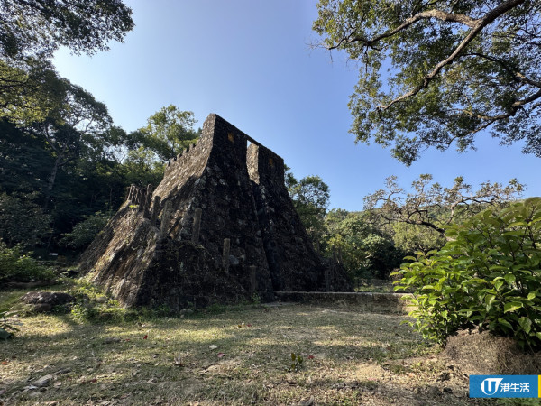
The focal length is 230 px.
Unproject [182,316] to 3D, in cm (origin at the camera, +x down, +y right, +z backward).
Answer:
(295, -229, -600)

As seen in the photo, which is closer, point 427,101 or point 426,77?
point 426,77

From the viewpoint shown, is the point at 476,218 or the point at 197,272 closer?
the point at 476,218

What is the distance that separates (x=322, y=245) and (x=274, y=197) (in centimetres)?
1196

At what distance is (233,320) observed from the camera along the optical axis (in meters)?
5.60

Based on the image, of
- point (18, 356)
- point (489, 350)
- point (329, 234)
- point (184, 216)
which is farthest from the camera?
point (329, 234)

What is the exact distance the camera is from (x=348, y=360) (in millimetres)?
2834

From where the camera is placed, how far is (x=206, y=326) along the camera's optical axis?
16.4 ft

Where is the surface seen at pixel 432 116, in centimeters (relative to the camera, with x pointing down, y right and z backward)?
(-383, 719, -1023)

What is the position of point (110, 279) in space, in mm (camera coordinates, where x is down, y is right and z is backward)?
(2570, -5398, -7766)

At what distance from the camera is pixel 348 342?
143 inches

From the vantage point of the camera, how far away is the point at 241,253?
383 inches

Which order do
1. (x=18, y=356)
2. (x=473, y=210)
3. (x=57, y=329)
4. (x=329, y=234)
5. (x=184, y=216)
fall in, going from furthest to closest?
(x=329, y=234), (x=473, y=210), (x=184, y=216), (x=57, y=329), (x=18, y=356)

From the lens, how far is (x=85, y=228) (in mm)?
18891

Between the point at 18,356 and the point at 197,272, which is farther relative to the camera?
the point at 197,272

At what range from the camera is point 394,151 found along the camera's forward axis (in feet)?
40.4

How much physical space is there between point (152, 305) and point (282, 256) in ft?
21.8

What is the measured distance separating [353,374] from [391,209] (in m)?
13.5

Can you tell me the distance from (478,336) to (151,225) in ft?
28.1

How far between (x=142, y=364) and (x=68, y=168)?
3143 cm

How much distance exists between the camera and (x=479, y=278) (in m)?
2.19

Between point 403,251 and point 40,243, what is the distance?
1395 inches

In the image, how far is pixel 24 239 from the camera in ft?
54.5
